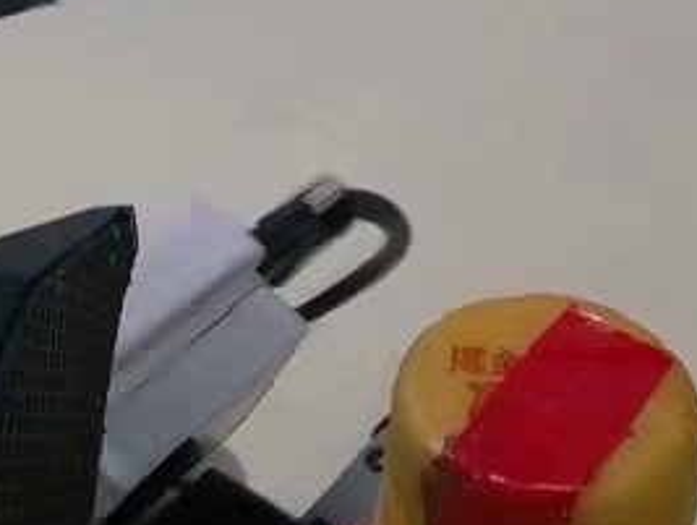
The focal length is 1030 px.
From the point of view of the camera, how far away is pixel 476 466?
0.088m

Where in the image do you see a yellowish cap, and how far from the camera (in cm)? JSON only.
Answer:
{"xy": [541, 463], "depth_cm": 8.9}

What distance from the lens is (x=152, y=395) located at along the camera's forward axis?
0.501 feet

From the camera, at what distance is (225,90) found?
0.556 m

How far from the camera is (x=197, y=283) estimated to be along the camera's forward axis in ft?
0.514

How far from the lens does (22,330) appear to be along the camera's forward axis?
7.3 centimetres

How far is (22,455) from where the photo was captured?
7.3 cm

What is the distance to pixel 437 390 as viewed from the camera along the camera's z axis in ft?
0.310

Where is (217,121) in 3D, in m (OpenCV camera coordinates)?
(-0.067, -0.073, 0.526)

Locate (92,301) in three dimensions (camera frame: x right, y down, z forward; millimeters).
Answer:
(-22, 3, 89)

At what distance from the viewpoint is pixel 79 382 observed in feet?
0.283
